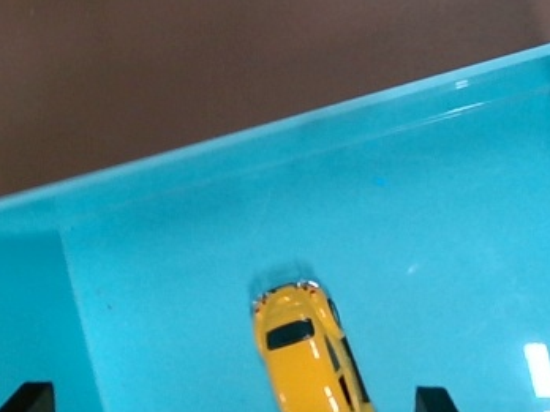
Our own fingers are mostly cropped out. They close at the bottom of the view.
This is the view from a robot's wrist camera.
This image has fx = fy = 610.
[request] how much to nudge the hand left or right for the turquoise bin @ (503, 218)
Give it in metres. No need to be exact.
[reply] Right: 0.13 metres
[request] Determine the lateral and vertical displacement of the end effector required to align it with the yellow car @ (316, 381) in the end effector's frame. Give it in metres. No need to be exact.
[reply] Right: 0.03 metres, then down: 0.06 metres
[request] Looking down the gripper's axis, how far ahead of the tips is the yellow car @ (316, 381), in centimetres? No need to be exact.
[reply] 15 centimetres
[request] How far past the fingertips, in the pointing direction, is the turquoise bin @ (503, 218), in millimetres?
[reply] 167 millimetres
